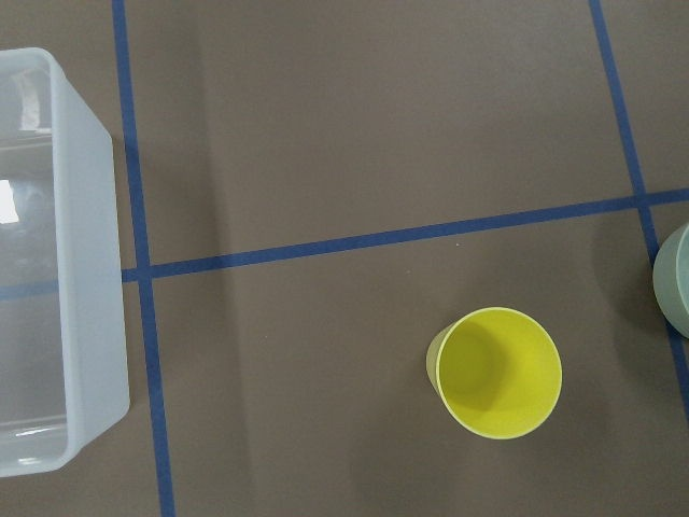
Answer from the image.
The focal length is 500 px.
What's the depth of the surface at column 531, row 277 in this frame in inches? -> 15.5 in
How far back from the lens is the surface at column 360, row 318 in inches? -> 15.1 in
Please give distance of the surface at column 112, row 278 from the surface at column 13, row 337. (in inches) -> 3.6 in
